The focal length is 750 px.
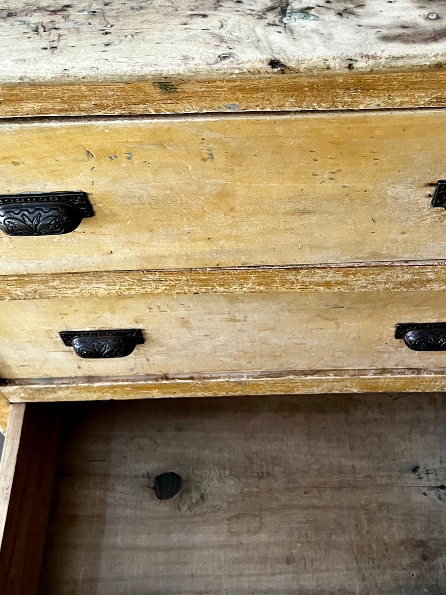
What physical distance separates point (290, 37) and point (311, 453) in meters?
0.69

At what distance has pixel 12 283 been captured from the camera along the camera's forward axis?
2.42 feet

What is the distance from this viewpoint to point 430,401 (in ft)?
3.63

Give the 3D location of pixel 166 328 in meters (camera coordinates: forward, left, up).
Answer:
(0.82, 0.06, -0.03)

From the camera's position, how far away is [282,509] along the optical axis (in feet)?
3.39

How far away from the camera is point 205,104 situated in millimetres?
546

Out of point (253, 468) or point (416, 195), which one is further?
point (253, 468)

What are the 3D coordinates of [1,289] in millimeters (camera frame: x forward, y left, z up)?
(746, 216, 8)

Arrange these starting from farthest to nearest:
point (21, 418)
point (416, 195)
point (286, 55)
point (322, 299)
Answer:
point (21, 418), point (322, 299), point (416, 195), point (286, 55)

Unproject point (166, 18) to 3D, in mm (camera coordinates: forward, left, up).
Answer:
(537, 41, 203)

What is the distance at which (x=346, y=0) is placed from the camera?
538mm

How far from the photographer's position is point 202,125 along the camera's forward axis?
0.57 metres

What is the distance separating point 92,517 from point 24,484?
133mm

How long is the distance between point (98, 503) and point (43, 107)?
646 millimetres

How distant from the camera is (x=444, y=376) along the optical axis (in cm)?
89

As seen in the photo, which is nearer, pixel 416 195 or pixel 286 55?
pixel 286 55

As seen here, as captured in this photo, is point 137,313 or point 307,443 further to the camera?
point 307,443

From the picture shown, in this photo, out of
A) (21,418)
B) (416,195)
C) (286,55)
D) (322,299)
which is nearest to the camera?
(286,55)

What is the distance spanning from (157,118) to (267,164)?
10cm

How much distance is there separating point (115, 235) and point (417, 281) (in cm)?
29

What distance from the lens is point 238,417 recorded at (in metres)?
1.11

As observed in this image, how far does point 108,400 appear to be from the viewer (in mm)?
1037

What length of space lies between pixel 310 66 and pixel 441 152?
0.14 metres
